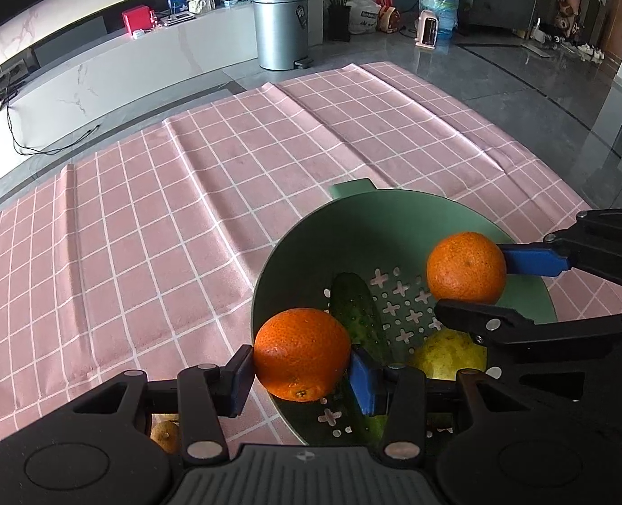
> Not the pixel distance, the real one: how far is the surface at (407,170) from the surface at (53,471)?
Around 0.391 m, point to point.
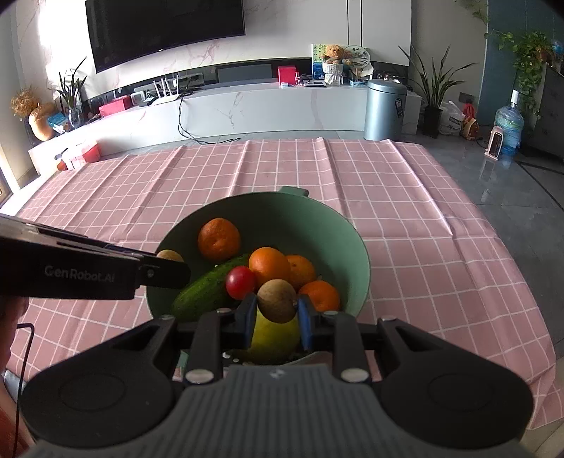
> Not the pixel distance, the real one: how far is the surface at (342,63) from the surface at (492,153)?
Around 1.313 m, point to point.
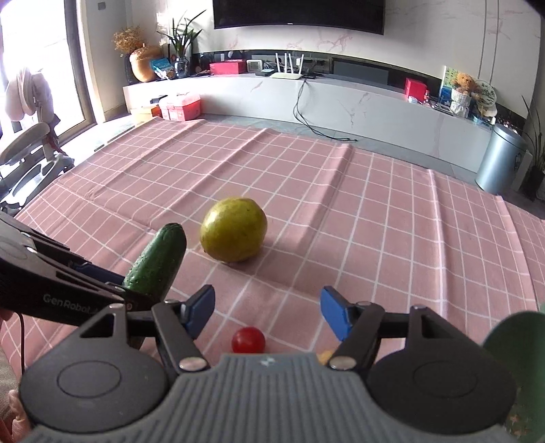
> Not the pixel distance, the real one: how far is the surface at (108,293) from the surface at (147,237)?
Around 0.183 m, point to point.
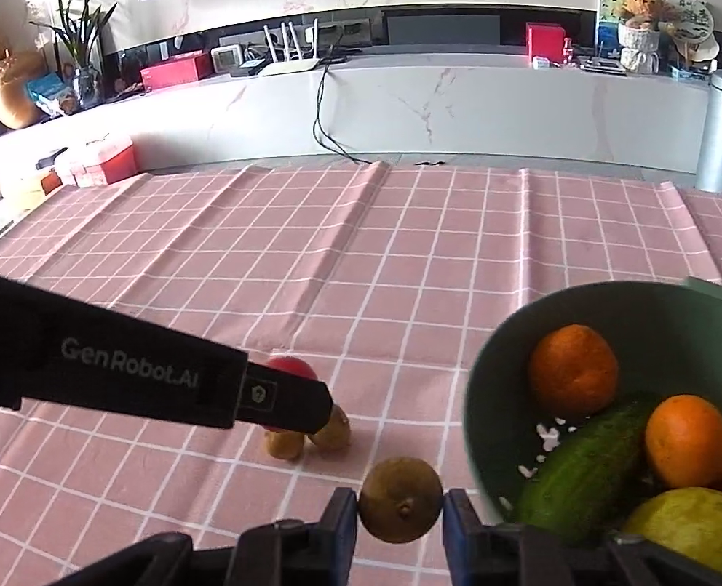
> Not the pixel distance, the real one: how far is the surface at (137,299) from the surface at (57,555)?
Around 0.252 m, point to point.
